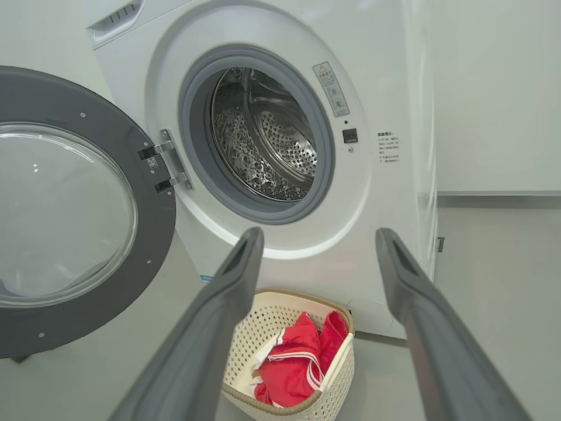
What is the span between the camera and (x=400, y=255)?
9.6 centimetres

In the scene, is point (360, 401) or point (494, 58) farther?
point (494, 58)

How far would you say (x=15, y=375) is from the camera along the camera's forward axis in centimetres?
86.8

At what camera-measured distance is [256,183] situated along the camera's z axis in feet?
2.34

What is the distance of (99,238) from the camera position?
1.768ft

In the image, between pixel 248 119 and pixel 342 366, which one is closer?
pixel 342 366

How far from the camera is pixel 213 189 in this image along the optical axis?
658 millimetres

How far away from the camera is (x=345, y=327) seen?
531mm

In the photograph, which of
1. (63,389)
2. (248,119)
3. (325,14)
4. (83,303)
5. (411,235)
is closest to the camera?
(325,14)

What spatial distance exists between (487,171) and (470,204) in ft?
0.62

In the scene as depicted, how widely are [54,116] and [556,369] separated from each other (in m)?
0.98

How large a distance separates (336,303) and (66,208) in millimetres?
516

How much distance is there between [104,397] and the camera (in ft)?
2.29

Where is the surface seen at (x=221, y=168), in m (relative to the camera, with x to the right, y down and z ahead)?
(-0.133, -0.093, 0.666)

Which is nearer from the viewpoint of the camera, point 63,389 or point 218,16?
point 218,16

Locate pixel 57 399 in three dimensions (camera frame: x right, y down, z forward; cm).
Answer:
(-58.1, 49.0, 72.9)

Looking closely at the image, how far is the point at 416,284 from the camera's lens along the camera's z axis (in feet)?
0.26

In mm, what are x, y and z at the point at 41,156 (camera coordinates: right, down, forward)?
(-368, -82, 470)

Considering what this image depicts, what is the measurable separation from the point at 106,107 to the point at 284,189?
14.86 inches

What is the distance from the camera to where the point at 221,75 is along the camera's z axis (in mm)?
537

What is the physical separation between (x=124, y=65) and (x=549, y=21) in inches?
40.33

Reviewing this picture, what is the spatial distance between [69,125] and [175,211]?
237mm

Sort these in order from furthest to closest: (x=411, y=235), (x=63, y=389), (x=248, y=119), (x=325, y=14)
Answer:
(x=63, y=389) → (x=248, y=119) → (x=411, y=235) → (x=325, y=14)
